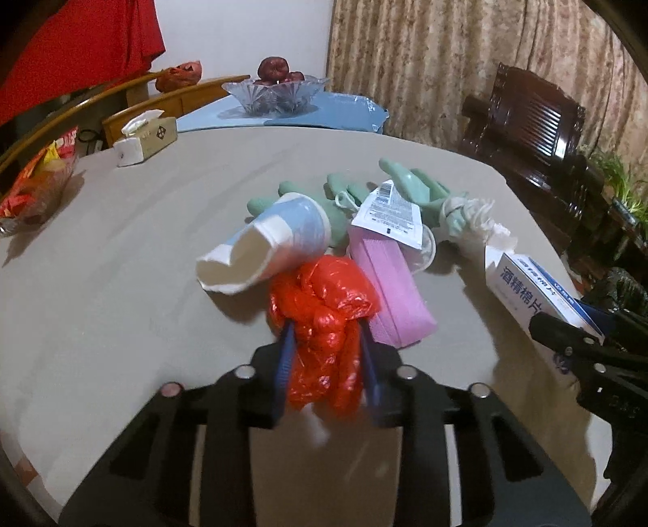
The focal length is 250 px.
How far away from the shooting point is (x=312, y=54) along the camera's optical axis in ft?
5.416

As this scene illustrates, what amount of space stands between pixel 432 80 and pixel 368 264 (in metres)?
2.157

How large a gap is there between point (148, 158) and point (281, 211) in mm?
410

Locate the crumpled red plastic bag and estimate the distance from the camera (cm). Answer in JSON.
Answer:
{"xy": [322, 320], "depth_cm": 10.8}

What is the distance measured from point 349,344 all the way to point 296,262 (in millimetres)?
49

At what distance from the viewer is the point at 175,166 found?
0.998 feet

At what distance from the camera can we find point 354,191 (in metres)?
0.233

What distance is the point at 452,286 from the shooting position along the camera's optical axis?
17.6 centimetres

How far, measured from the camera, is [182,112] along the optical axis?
87.7 centimetres

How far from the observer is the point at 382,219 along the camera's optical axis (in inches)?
6.11

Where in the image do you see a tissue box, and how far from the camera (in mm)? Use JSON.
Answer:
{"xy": [146, 138], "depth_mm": 312}

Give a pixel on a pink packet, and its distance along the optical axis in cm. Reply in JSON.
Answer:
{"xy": [389, 284], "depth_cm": 13.2}

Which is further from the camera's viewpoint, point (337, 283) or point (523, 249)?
point (523, 249)

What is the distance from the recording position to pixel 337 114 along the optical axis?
524 millimetres

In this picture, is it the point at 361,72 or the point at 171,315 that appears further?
the point at 361,72

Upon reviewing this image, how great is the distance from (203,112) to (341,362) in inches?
30.78

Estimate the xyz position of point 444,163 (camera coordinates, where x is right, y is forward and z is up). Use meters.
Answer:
(0.195, 0.353, 0.169)

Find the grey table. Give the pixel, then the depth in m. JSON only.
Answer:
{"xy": [134, 251], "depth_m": 0.180}

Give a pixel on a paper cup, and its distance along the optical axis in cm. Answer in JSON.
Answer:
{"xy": [267, 247], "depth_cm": 10.3}

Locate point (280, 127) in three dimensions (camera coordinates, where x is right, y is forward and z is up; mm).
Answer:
(-87, 417, 263)

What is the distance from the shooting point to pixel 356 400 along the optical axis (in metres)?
0.096

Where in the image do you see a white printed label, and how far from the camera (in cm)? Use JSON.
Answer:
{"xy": [389, 215], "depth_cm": 16.4}

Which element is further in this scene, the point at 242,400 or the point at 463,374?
the point at 463,374
